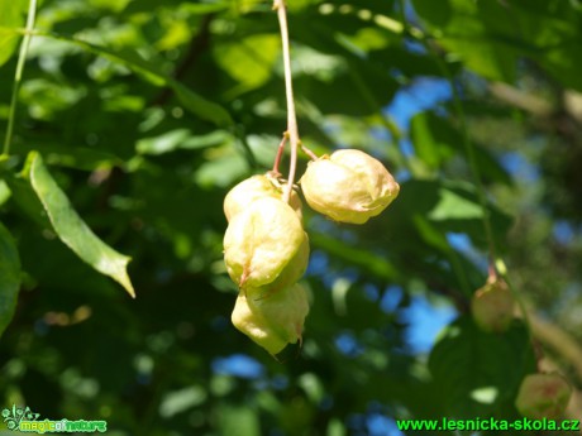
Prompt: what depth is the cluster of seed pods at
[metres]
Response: 0.388

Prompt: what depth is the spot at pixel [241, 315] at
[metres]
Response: 0.407

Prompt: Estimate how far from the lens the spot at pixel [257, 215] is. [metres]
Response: 0.391

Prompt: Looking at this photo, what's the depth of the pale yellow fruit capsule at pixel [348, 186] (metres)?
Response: 0.403

